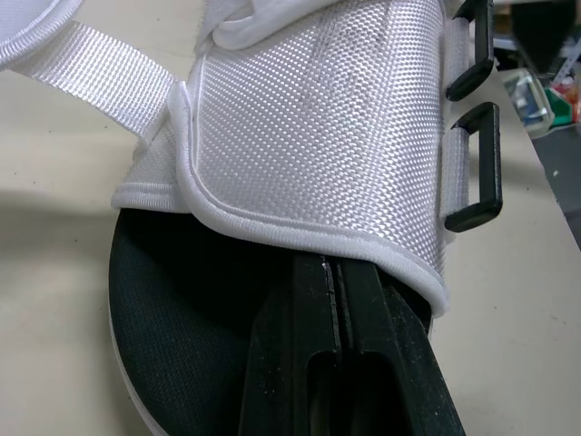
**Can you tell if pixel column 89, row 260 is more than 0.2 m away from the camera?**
no

